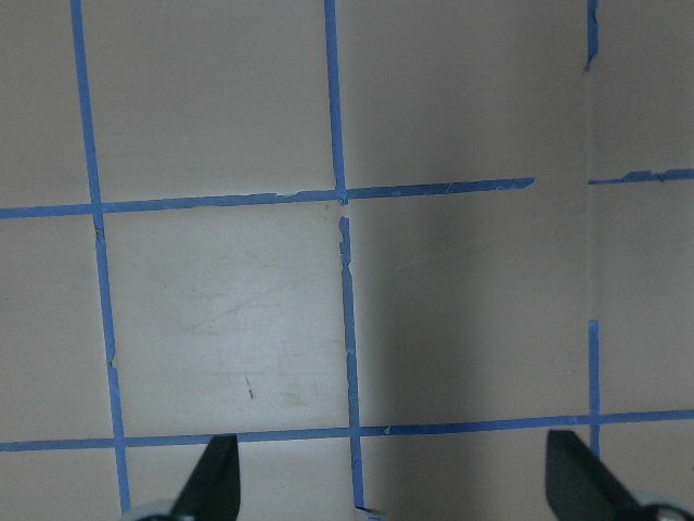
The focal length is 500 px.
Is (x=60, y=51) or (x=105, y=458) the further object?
(x=105, y=458)

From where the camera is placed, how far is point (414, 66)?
1.563 ft

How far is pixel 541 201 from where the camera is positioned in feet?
1.60

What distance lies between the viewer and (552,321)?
1.632 feet

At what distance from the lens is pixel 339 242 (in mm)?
493

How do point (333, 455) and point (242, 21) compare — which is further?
point (333, 455)

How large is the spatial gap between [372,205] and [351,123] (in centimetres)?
8.1

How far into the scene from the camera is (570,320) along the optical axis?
497 mm

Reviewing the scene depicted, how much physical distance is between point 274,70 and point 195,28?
0.276ft

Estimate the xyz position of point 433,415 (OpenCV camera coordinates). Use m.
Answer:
(0.084, 0.154, 0.508)

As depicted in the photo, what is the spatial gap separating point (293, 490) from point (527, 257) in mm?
334

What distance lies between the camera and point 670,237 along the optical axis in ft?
1.60

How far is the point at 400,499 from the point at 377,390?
0.388 feet

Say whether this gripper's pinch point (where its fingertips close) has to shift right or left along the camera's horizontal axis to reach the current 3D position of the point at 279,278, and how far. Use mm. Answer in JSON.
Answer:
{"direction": "left", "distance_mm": 82}

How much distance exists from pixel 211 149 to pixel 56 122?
153 mm

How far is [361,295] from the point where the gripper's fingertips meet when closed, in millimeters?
339

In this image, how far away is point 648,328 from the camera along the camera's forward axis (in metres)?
0.50

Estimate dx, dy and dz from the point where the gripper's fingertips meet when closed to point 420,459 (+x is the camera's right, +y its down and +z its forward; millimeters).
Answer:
(59, 143, 353)

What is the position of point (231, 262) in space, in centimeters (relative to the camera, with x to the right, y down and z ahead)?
(-11.7, 0.0, 49.7)

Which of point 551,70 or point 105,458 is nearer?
point 551,70

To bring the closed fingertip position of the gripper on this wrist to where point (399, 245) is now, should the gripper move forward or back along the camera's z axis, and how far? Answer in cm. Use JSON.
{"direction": "forward", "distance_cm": 33.3}

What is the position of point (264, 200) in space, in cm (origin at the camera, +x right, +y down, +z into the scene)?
(-8.4, -6.1, 49.1)

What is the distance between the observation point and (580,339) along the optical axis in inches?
19.62

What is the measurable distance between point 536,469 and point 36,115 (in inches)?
23.92

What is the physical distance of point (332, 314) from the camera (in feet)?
1.64
